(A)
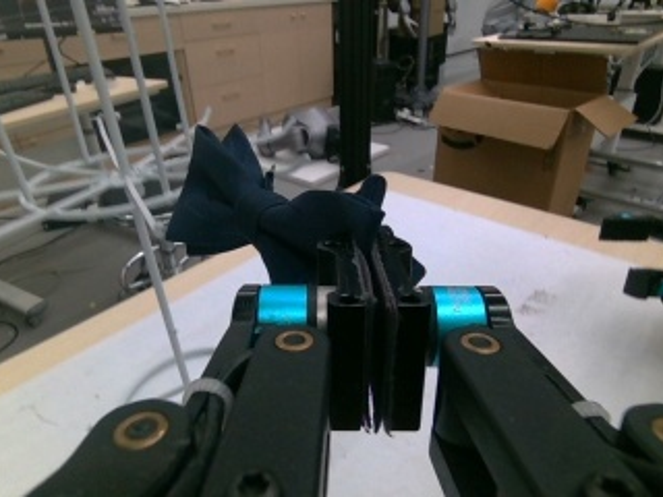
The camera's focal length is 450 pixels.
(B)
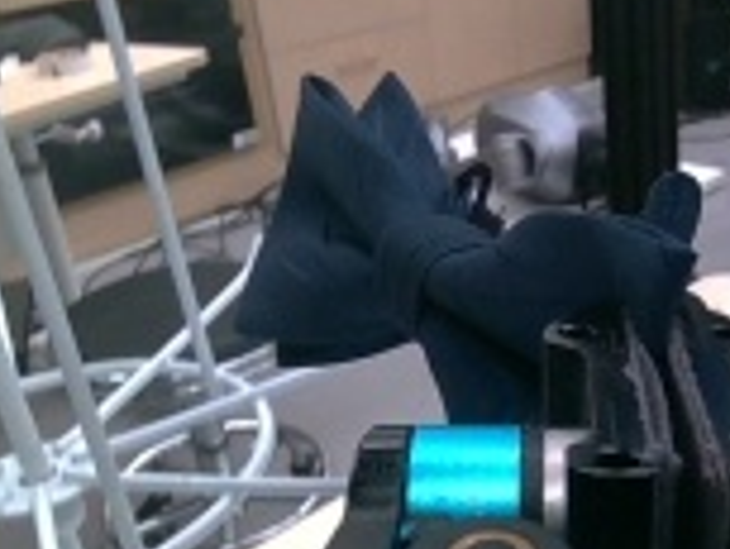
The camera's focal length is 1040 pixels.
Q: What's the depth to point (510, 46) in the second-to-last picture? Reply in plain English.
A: 5.8 ft or so.
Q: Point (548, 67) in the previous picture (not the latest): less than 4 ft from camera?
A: no
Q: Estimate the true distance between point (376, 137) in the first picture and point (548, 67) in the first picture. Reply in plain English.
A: Somewhere around 4.7 ft.
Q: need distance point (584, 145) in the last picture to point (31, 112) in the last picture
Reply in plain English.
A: Around 4.3 ft.
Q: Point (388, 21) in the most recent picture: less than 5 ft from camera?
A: no
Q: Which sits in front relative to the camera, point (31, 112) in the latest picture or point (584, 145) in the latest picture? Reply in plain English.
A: Point (31, 112) in the latest picture sits closer.
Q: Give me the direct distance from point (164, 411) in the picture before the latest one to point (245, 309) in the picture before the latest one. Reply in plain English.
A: Around 0.1 ft.
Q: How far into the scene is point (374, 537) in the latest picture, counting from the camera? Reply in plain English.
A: Roughly 0.3 ft.
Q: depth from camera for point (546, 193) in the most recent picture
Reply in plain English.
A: Somewhere near 8.1 ft.
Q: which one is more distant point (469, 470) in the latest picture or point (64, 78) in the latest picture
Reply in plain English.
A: My answer is point (64, 78) in the latest picture.
